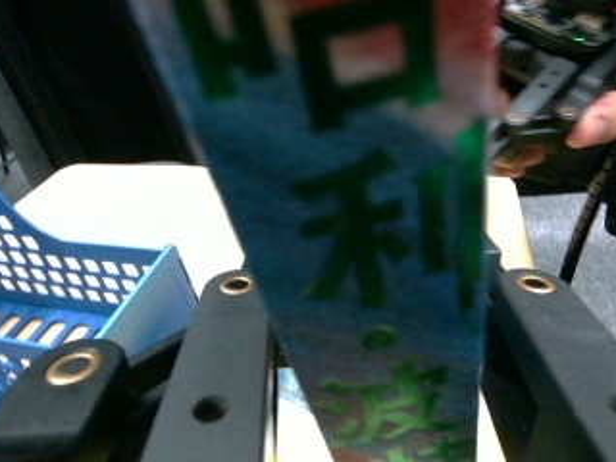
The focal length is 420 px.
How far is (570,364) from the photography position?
0.184 feet

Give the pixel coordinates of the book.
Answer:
(368, 222)

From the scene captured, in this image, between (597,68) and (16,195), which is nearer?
(597,68)

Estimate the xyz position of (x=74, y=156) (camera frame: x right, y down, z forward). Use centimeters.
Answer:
(-79.8, -25.4, 147.5)

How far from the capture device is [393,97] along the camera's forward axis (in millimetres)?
44

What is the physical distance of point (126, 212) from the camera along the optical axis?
1.629 feet

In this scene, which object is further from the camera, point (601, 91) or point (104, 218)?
point (104, 218)

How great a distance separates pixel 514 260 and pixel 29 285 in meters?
0.415

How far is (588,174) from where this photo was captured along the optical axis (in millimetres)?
280

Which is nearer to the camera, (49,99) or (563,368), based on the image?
(563,368)

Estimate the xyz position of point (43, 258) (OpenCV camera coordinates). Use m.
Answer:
(-0.203, 0.022, 0.333)

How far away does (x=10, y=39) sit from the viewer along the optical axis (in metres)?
1.228

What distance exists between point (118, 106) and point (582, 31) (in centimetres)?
145.3

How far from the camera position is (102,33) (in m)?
1.245

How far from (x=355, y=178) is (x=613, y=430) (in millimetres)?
42

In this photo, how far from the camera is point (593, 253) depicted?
1171mm

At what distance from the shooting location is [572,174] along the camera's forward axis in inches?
10.94

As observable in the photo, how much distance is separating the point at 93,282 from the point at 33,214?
217 mm
